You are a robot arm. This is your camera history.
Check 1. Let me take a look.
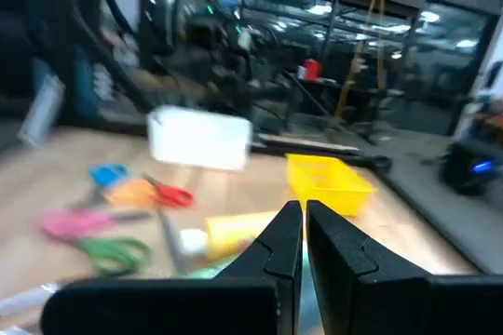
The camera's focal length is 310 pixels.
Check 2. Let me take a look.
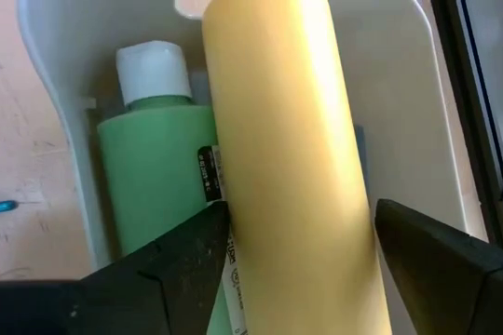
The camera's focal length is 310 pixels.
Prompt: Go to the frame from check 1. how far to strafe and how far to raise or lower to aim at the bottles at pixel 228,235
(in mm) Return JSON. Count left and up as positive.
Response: {"left_mm": 70, "up_mm": -139}

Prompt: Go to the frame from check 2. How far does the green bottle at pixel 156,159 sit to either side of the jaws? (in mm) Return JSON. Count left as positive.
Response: {"left_mm": 51}

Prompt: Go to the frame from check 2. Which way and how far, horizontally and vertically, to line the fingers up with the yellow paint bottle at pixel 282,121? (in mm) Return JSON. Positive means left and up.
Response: {"left_mm": 10, "up_mm": 36}

